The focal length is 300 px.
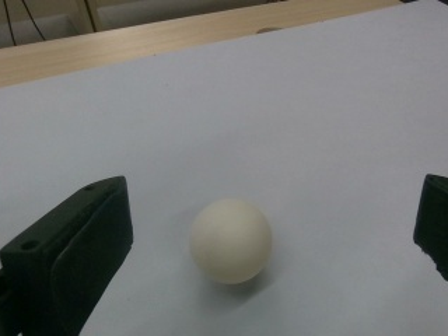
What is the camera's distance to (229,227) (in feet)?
0.440

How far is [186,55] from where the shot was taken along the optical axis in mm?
282

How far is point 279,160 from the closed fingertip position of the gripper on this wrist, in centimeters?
9.8

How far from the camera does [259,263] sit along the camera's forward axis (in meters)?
0.138

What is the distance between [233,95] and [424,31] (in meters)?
0.259

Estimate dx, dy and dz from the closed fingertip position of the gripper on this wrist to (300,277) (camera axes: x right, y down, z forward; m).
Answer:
(0.024, 0.050, 0.044)

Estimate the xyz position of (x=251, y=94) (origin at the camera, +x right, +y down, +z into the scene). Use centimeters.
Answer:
(2.3, -6.1, 25.1)

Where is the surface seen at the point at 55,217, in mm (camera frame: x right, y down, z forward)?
(-36, 11, 67)

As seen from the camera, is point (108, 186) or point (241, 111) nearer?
point (108, 186)

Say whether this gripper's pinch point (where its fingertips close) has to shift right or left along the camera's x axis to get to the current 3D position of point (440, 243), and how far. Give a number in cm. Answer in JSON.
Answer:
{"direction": "right", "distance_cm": 3.6}

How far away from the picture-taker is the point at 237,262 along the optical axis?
0.439 feet

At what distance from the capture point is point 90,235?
0.068m

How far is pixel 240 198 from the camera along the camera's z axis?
0.613 feet

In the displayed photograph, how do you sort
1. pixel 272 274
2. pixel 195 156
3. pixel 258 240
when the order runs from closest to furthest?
pixel 258 240 → pixel 272 274 → pixel 195 156

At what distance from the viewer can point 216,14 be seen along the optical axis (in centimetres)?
37.8

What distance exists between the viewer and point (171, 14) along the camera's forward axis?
54.76 inches

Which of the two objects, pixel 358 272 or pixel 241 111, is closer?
pixel 358 272

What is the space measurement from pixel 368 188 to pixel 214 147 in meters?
0.107

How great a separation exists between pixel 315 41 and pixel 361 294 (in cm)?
25.3

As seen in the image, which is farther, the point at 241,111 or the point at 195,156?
the point at 241,111

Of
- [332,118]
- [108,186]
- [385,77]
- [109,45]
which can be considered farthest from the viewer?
[109,45]

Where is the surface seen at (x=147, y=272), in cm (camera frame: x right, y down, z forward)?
(-3.9, 5.3, 15.7)

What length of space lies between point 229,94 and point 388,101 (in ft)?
0.449

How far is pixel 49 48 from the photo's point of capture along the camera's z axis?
0.317 metres

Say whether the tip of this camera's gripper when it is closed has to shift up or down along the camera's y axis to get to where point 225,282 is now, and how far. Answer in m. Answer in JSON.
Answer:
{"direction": "down", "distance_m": 0.045}

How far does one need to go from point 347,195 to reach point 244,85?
0.414 feet

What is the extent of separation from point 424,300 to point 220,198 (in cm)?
12.3
